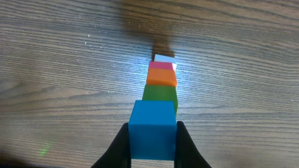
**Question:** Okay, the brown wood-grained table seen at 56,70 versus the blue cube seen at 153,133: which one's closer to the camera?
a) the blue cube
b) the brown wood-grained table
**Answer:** a

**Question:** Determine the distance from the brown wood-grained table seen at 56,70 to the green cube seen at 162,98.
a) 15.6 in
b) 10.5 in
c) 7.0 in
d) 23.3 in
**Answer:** c

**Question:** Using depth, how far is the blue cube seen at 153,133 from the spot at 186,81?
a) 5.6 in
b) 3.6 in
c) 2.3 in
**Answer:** a

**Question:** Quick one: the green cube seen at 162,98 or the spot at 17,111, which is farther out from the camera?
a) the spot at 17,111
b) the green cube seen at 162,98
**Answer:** a

